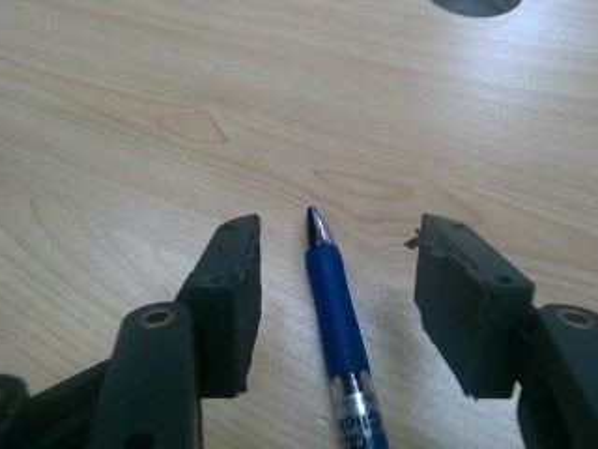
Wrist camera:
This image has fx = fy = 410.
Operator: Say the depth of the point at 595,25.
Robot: Roughly 18.5 cm.
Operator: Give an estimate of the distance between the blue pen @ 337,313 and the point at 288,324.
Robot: Roughly 1.8 cm.
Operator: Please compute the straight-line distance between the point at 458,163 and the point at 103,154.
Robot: Roughly 13.7 cm.
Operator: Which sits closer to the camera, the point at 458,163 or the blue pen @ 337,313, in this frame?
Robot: The blue pen @ 337,313.
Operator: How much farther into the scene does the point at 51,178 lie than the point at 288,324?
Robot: Roughly 3.0 cm.
